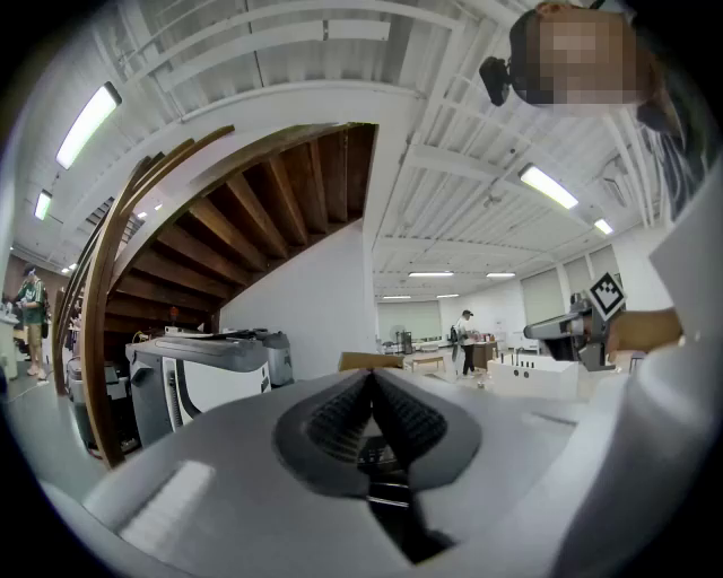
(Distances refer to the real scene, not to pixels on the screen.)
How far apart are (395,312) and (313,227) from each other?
4.045 metres

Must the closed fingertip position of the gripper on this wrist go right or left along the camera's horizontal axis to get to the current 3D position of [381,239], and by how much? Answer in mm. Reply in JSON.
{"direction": "right", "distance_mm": 300}

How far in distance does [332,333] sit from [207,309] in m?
1.430

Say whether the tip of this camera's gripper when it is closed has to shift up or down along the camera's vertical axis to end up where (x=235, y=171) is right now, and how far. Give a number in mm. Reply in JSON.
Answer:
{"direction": "up", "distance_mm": 688}

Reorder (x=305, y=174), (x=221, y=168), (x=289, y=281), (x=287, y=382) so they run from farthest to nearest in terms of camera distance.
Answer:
1. (x=289, y=281)
2. (x=287, y=382)
3. (x=305, y=174)
4. (x=221, y=168)

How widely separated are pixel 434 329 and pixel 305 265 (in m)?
4.756

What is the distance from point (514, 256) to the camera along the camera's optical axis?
3243 mm

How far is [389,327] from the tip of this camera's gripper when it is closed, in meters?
5.164

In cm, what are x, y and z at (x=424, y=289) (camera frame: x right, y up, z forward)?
(179.3, -5.8, 481.1)

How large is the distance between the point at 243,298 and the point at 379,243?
218.1cm

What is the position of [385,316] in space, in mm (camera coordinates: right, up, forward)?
(705, -898, 5160)

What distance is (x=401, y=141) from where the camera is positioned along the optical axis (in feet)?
3.163

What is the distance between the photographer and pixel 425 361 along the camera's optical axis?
14.271 feet

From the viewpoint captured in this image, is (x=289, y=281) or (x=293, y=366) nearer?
(x=293, y=366)

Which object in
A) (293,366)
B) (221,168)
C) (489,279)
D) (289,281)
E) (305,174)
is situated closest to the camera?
(221,168)

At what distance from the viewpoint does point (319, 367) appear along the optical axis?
1.638 metres

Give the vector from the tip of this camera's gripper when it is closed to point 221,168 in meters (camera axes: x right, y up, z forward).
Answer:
(-0.788, 0.714, 0.554)

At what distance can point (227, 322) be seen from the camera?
1.613 meters

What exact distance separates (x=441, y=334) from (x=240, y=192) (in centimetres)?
588.5

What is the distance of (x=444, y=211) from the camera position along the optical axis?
2098 mm

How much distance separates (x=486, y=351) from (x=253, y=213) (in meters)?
4.716

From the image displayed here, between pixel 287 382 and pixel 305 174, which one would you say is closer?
pixel 305 174

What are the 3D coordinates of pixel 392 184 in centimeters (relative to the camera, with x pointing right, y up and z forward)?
(26.8, 93.4, 139.0)

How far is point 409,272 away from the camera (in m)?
3.976

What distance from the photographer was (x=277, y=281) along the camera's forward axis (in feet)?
5.827

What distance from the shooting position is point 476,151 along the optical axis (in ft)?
3.846

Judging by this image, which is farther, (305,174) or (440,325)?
(440,325)
